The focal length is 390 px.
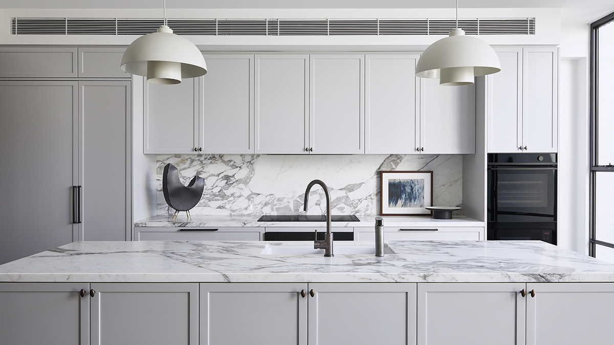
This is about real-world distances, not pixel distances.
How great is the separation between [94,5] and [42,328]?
9.02 feet

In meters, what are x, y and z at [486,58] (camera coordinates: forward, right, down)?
(1.67, 0.77, -0.49)

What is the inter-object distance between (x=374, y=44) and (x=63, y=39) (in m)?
2.68

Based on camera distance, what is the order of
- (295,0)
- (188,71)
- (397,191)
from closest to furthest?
1. (188,71)
2. (295,0)
3. (397,191)

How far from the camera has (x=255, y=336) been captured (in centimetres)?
163

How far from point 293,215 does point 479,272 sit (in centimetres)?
238

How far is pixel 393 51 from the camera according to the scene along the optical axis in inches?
139

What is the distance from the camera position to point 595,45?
11.8 feet

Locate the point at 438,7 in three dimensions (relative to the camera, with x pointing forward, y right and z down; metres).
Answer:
(3.36, 1.14, -1.43)

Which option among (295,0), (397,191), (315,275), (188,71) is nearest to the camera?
(315,275)

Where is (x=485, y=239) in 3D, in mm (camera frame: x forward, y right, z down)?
(3385, 1561, 585)

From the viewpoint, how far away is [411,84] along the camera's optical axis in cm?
355

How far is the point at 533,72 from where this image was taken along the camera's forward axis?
3398mm

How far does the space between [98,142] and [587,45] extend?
4.55 m

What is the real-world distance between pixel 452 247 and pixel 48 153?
3305mm

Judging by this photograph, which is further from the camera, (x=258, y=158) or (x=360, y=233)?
(x=258, y=158)

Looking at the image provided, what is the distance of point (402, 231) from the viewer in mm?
3430

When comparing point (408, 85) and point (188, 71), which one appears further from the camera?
point (408, 85)

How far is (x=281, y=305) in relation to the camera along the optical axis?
1.63 metres

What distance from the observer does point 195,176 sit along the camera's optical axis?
3672 mm

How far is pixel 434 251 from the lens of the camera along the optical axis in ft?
6.68

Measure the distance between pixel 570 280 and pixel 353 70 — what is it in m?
2.48

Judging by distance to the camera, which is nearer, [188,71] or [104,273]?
[104,273]
